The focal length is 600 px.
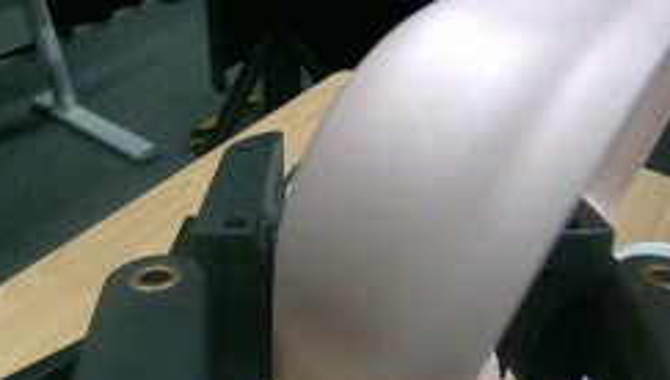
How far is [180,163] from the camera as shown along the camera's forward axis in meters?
1.658

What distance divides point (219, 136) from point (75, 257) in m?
1.139

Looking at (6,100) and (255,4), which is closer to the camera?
(255,4)

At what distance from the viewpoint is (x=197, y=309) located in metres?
0.071

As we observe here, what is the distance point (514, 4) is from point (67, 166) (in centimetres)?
174.9

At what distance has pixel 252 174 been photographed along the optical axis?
10.0 cm

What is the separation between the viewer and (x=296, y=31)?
1516mm

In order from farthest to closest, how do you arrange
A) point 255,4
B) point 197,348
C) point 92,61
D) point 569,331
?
point 92,61 > point 255,4 > point 569,331 > point 197,348

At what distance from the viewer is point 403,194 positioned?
69 millimetres

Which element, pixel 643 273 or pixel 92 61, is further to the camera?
pixel 92 61

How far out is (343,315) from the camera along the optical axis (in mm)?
74

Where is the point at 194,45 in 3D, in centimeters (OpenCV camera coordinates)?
(-53.0, -54.5, 226.1)

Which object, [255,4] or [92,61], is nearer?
[255,4]

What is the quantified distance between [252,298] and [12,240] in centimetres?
153.8

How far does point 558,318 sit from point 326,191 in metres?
0.040

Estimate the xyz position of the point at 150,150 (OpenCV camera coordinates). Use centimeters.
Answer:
(-50.8, -10.9, 164.7)

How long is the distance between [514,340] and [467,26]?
0.047 meters

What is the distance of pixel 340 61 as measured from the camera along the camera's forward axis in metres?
1.471

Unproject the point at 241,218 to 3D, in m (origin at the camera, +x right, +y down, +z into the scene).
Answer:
(-0.013, 0.004, 0.086)

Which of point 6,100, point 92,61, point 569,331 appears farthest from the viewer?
point 92,61

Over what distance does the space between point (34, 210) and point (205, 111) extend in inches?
23.38

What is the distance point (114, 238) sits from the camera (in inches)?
17.82

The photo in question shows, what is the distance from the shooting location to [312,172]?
0.243 feet
